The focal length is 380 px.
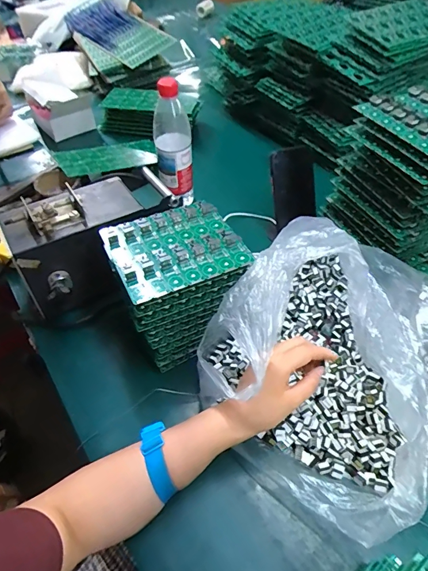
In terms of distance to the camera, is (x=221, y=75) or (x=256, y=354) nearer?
(x=256, y=354)

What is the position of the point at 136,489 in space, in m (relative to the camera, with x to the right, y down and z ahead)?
(-0.078, 0.205, 0.371)

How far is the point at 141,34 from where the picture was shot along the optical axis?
104.1 cm

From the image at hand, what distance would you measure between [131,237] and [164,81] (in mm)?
281

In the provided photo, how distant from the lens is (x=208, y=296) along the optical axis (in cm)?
46.4

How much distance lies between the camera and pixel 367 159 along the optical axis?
0.554m

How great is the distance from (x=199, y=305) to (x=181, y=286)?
0.050 metres

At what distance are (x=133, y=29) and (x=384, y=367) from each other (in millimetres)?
1096

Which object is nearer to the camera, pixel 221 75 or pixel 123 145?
pixel 123 145

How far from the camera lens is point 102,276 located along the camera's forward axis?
554mm

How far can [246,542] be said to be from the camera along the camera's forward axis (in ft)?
1.240

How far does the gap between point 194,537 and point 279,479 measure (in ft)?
0.352

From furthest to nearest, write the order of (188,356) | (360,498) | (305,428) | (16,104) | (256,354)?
(16,104) > (188,356) > (305,428) > (360,498) > (256,354)

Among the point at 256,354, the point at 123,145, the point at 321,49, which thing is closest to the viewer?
the point at 256,354

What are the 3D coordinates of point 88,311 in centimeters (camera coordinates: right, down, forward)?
(-18.9, 4.0, 57.0)

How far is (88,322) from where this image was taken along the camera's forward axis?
566 millimetres

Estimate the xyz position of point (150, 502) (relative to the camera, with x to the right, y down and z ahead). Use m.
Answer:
(-0.065, 0.221, 0.375)

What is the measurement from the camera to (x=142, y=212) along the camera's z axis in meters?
0.522

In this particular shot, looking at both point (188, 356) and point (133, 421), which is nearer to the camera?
point (133, 421)

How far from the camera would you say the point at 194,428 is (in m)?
0.395

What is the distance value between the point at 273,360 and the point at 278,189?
0.388 metres

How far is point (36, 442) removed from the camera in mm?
931

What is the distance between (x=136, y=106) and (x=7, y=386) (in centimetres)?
82.9
